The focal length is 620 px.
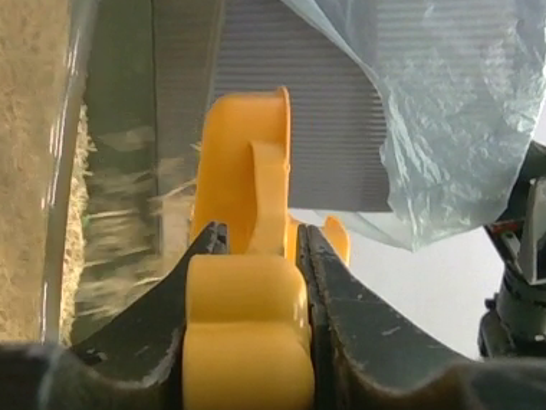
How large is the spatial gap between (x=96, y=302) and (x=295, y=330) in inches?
10.96

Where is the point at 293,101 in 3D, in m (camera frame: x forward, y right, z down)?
(0.394, 0.013, -0.066)

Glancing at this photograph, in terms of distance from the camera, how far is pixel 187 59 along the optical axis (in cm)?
35.5

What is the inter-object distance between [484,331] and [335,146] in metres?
0.297

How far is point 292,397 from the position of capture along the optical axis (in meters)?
0.079

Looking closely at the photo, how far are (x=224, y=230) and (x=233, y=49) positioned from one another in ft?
0.870

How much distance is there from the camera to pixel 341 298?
0.098 m

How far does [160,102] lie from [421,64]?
0.519 feet

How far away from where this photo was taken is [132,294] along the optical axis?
35.9 centimetres

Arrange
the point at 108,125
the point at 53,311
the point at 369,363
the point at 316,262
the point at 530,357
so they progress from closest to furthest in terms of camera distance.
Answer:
1. the point at 369,363
2. the point at 316,262
3. the point at 53,311
4. the point at 108,125
5. the point at 530,357

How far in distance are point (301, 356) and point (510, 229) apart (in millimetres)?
456

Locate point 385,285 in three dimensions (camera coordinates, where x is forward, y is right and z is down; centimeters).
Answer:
(98.5, 17.5, 12.4)

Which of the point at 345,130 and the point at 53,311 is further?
the point at 345,130

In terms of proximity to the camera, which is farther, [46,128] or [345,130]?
[345,130]

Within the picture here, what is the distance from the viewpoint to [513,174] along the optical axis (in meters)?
0.431

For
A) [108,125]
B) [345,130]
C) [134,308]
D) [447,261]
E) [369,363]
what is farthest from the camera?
[447,261]

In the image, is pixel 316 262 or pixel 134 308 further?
pixel 316 262

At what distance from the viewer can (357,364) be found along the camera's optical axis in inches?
2.73

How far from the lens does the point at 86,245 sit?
0.343m

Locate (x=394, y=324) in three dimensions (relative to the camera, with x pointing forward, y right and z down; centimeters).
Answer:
(8.8, 1.7, 1.6)

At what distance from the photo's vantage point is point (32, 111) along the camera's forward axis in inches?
11.63

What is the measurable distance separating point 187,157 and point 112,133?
4.8 centimetres

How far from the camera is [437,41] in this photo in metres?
0.362
